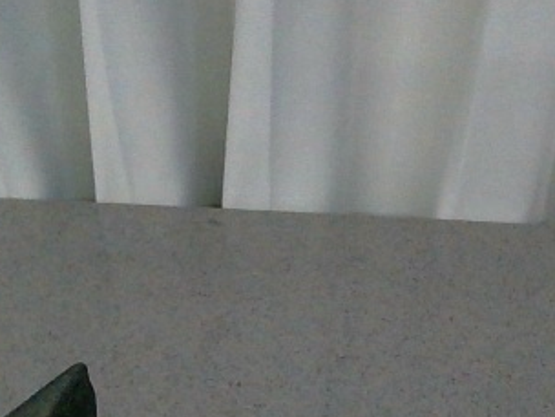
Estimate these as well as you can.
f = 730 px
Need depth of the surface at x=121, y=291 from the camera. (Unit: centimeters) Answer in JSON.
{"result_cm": 59.4}
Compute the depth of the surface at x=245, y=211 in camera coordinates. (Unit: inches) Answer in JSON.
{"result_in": 28.2}
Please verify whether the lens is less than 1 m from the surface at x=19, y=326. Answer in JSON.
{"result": true}
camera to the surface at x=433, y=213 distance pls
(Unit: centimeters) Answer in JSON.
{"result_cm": 70.6}
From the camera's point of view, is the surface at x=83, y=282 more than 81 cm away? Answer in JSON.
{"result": false}
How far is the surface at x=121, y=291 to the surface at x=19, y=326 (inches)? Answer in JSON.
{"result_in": 3.2}
